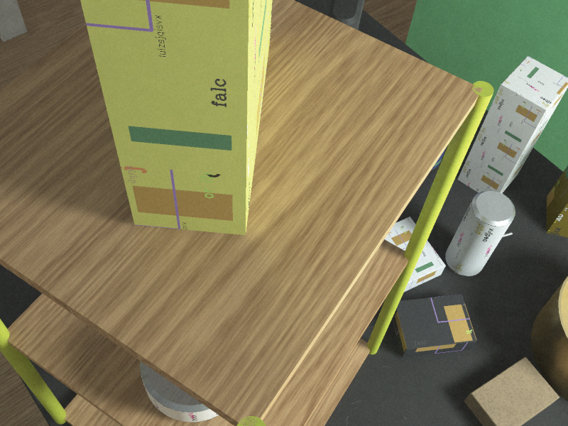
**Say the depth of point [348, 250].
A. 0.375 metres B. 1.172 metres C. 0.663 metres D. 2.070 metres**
A. 0.375 metres

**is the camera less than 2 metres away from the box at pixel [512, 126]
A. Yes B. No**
A. Yes

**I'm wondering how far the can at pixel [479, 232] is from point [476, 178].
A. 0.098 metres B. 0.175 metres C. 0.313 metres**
B. 0.175 metres

